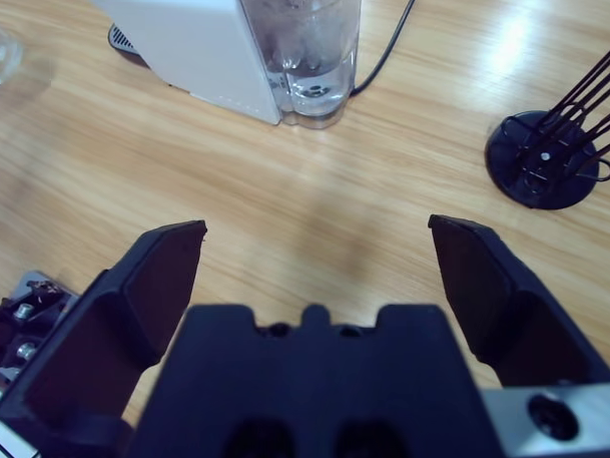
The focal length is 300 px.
What's the length of the vector from pixel 525,190 to pixel 85,38?
[A] 311 millimetres
[B] 606 millimetres
Answer:
[B]
What's the length of the vector from pixel 321,117 to pixel 578,290?
[A] 451 millimetres
[B] 148 millimetres
[C] 311 millimetres
[D] 215 millimetres
Answer:
[C]
What's the length of the vector from pixel 249,277 to pixel 103,115?
[A] 466 millimetres
[B] 294 millimetres
Answer:
[B]
Find the depth of pixel 85,38.
[A] 257 millimetres
[B] 437 millimetres
Answer:
[B]
What's the depth of pixel 578,290 in this frame?
[A] 272 millimetres
[B] 486 millimetres
Answer:
[A]
Looking at this photo, what's the depth of pixel 321,117?
[A] 702 millimetres
[B] 1022 millimetres
[C] 331 millimetres
[D] 482 millimetres
Answer:
[C]
Please report the distance between the lens and pixel 241,197.
[A] 178 millimetres
[B] 341 millimetres
Answer:
[B]
From where this photo was taken, how far away is pixel 249,277?
[A] 317 millimetres
[B] 521 millimetres
[C] 192 millimetres
Answer:
[A]
